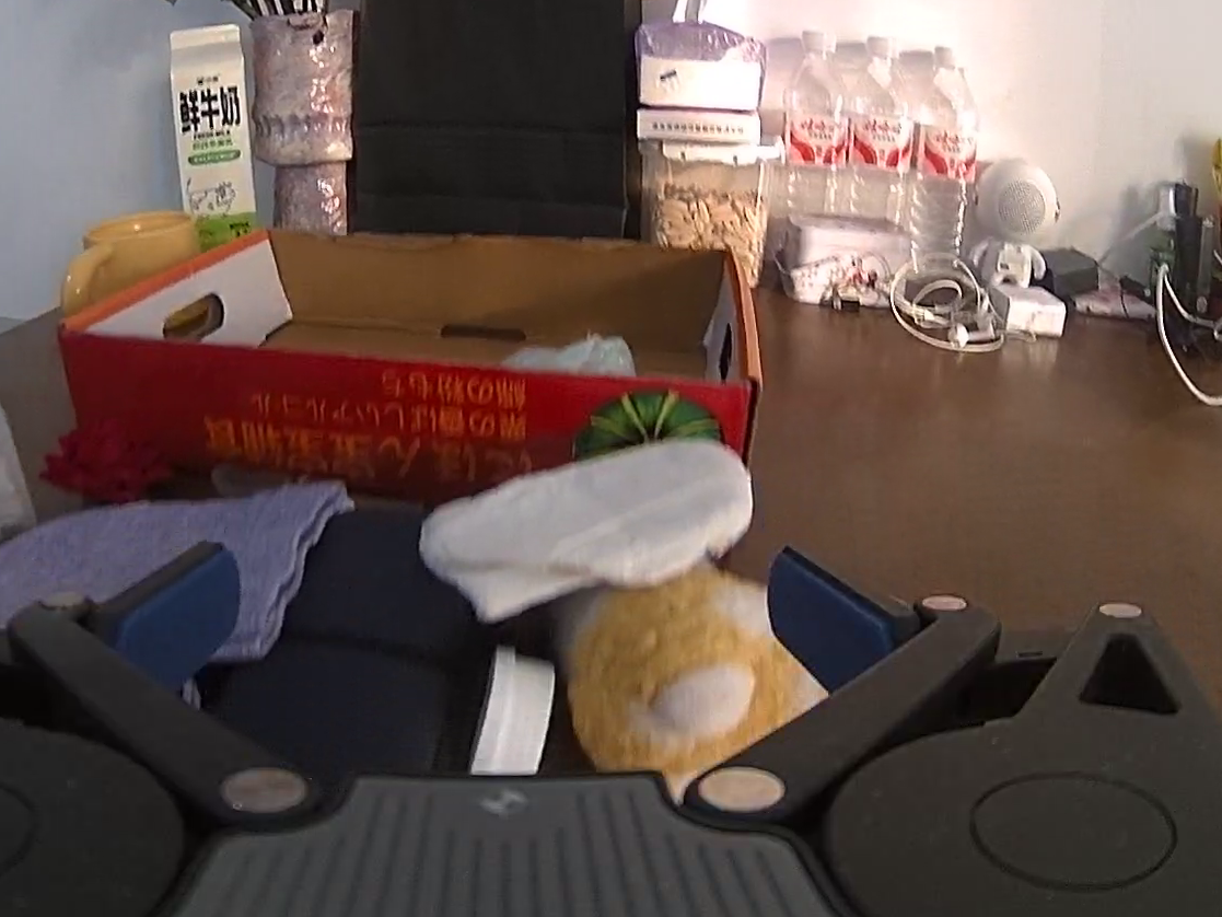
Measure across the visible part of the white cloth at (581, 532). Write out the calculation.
True size ≈ 9.8 cm
Edges: (431, 571), (751, 488)
Apparent size = sqrt((751 - 431)^2 + (571 - 488)^2) = 331 px
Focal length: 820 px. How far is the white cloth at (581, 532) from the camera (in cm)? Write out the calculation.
Distance = focal length * true size / apparent size = 820 * 9.8 / 331 = 24.3 cm
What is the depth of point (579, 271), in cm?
52.1
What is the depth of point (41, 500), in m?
0.34
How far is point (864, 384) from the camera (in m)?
0.47
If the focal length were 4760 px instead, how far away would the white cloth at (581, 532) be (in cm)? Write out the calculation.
Distance = focal length * true size / apparent size = 4760 * 9.8 / 331 = 140.9 cm
